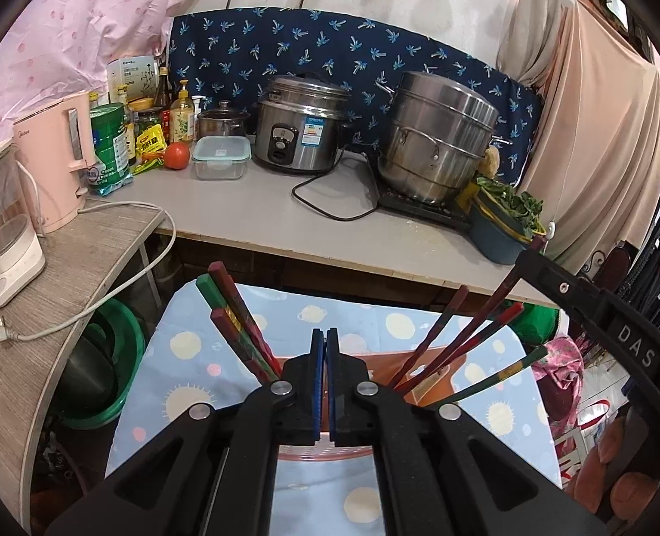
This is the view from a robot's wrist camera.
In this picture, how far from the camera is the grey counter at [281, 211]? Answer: 54.4 cm
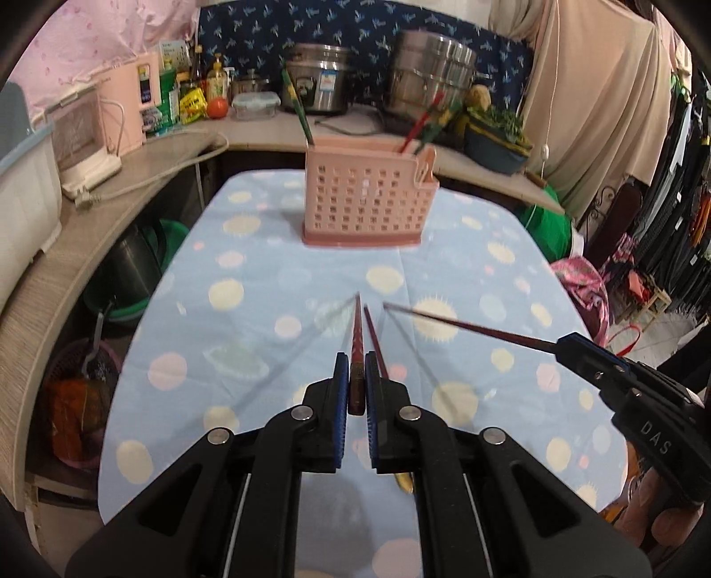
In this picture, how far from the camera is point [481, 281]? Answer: 39.0 cm
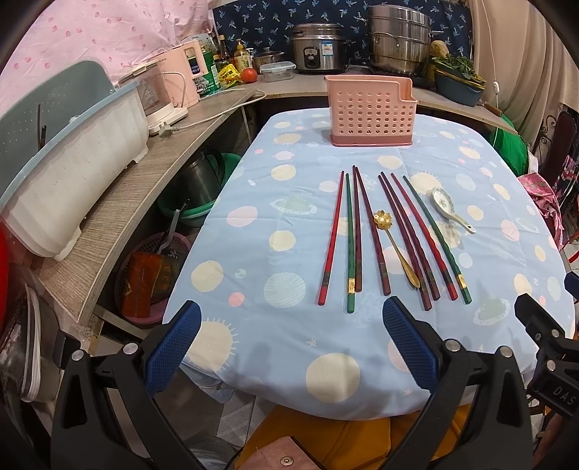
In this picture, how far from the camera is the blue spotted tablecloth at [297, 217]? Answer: 32.1 cm
